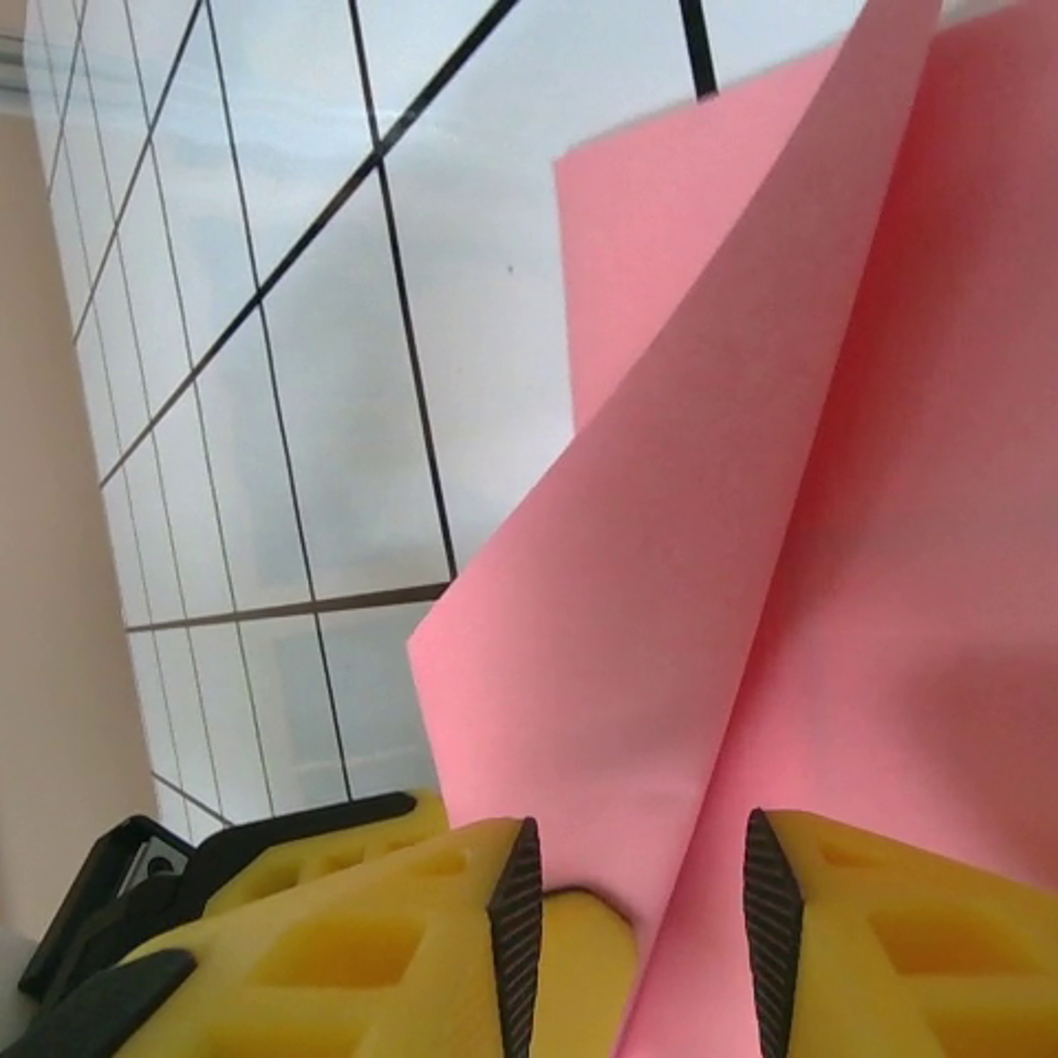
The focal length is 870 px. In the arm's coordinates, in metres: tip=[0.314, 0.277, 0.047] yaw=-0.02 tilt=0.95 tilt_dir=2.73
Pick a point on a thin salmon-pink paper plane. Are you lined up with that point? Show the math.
Thin salmon-pink paper plane: at (843, 560)
Spot straight below the gripper: (855, 771)
Gap right in the picture ≈ -0.002 m
Gap up in the picture ≈ 0.028 m
Picture right, in the arm's axes = (cos(yaw), sin(yaw)) = (cos(-0.02), sin(-0.02)) = (1.000, -0.020)
Picture up, in the arm's axes = (-sin(yaw), cos(yaw)) = (0.020, 1.000)
Move = gap right · picture right + gap up · picture up = -0.002 · (1.000, -0.020) + 0.028 · (0.020, 1.000) = (-0.001, 0.028) m
Target = tip + move = (0.314, 0.277) + (-0.001, 0.028) = (0.313, 0.305) m
Distance to move = √((-0.001)² + 0.028²) = 0.028 m
Lined up (within 0.02 m)? 0.028 ≥ 0.02, so no
